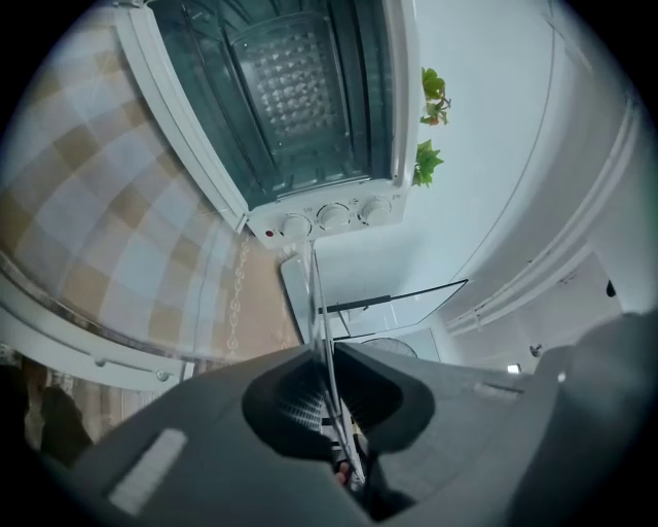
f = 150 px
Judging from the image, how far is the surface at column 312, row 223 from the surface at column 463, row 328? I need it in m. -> 3.089 m
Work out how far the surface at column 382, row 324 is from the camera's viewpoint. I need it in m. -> 1.404 m
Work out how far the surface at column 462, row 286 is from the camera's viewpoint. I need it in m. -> 0.874 m
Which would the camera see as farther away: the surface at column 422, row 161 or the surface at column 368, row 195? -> the surface at column 422, row 161
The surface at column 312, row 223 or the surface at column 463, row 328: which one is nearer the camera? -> the surface at column 312, row 223
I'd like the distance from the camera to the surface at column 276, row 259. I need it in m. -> 0.355 m
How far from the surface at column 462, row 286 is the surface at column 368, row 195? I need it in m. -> 1.128 m
